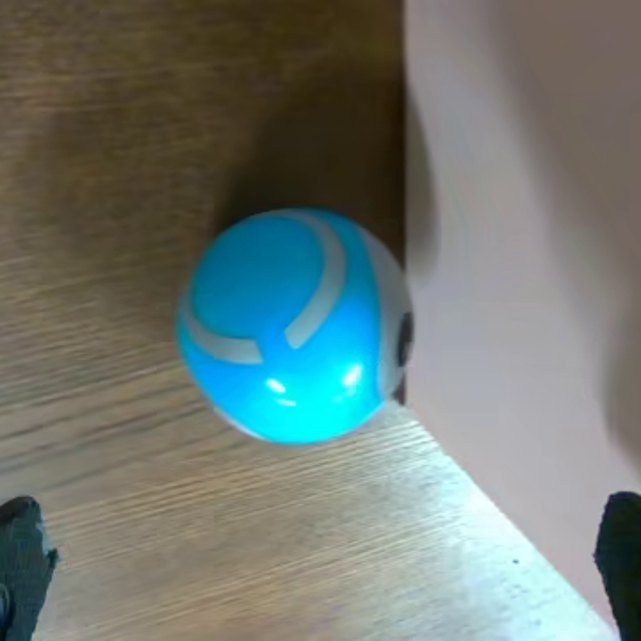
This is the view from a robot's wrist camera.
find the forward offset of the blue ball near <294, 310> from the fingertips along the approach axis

4.4 centimetres

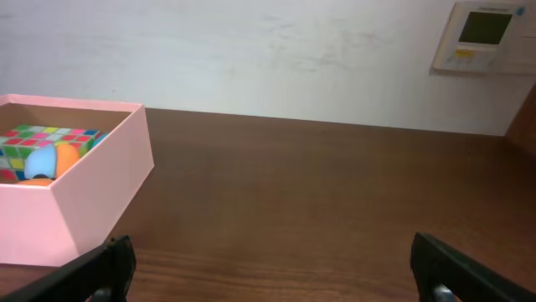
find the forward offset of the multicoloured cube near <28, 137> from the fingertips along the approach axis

25.9 centimetres

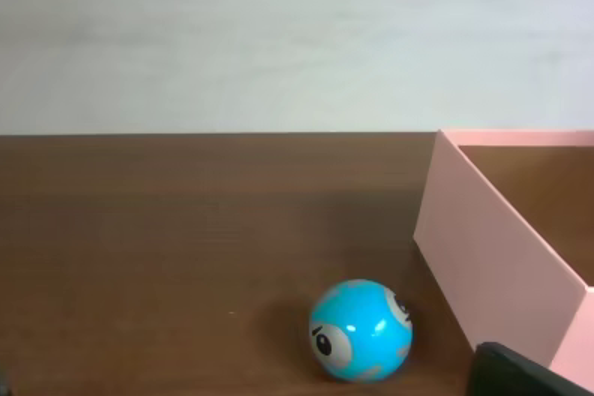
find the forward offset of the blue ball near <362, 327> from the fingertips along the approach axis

13.6 centimetres

